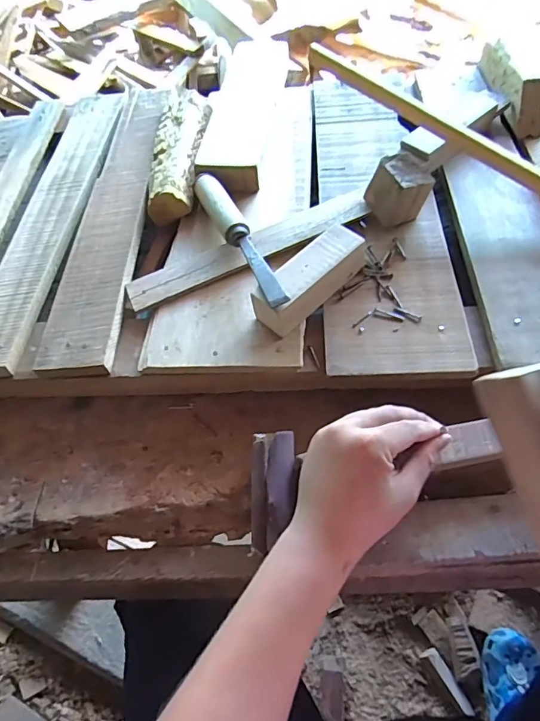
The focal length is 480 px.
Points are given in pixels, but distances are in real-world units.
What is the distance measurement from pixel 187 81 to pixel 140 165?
1.17 m

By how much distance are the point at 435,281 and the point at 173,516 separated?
13.00 inches

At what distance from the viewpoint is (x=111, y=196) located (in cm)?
56.3

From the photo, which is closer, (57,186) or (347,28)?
(57,186)

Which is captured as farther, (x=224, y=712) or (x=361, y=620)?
(x=361, y=620)

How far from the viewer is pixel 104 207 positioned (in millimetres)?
555

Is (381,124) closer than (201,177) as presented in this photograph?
No

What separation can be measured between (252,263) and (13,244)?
29.3cm

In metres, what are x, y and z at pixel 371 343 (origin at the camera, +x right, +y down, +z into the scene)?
(0.093, -0.016, 0.438)

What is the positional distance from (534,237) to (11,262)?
1.819 ft

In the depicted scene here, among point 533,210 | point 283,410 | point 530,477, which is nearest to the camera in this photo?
point 530,477

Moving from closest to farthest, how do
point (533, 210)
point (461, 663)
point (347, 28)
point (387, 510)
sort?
point (387, 510) < point (533, 210) < point (461, 663) < point (347, 28)

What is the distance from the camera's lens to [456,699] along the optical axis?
904 mm

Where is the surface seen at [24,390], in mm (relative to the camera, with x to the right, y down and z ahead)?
(-241, 29, 471)

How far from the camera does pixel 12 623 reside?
1.01 meters

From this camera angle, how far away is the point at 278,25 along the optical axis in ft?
4.58

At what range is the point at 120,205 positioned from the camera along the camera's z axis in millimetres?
552

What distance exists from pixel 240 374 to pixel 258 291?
0.08 meters

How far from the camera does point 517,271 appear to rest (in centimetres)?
46.4

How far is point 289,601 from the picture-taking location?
1.056 feet

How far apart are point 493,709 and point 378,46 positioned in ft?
5.48

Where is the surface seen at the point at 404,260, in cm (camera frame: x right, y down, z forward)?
(13.5, -10.0, 48.4)

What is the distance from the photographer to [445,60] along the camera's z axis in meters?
1.90
